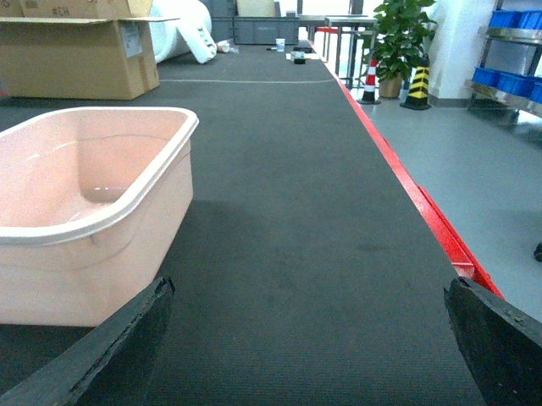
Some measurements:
<question>Please find the distance between the box at (85, 255) and the gripper's fingertips. Measure in millimeters.</question>
<answer>My estimate: 234mm.</answer>
